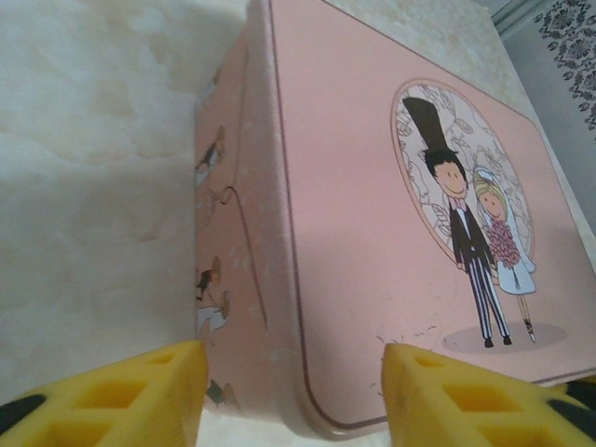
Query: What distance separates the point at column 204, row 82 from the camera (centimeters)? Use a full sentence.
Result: The point at column 204, row 82 lies at roughly 22.5 cm from the camera.
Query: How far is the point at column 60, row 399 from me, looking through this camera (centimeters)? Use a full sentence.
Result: The range from the camera to the point at column 60, row 399 is 6.3 cm.
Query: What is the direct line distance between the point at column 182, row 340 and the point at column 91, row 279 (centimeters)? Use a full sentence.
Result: Taking depth into account, the point at column 182, row 340 and the point at column 91, row 279 are 4.7 cm apart.
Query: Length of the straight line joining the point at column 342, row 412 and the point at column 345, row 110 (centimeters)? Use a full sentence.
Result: The point at column 342, row 412 and the point at column 345, row 110 are 11.0 cm apart.
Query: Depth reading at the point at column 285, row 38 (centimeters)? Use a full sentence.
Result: The point at column 285, row 38 sits 14.3 cm from the camera.
